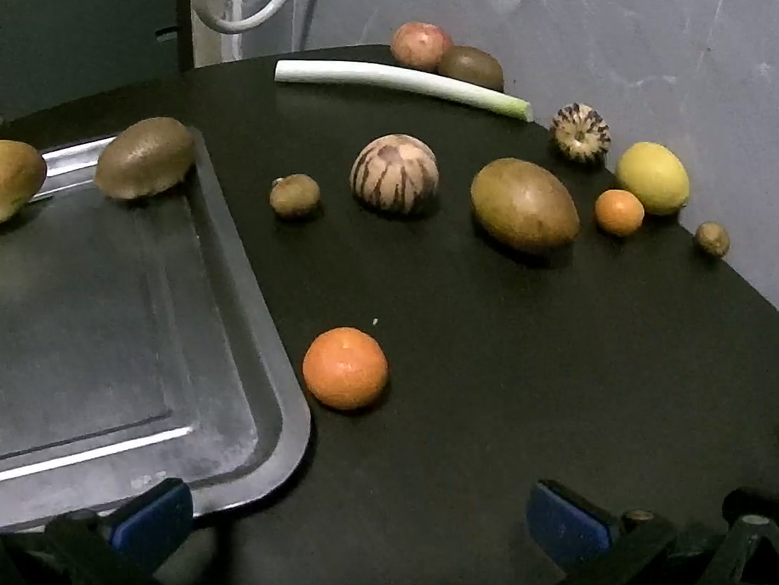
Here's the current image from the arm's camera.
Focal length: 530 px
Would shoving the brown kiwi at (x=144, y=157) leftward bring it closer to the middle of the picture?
No
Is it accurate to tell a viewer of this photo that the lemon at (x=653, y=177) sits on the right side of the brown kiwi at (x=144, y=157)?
Yes
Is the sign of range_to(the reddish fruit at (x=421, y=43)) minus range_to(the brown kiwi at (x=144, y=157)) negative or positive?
Positive
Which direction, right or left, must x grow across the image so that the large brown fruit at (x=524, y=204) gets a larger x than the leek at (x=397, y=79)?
Right
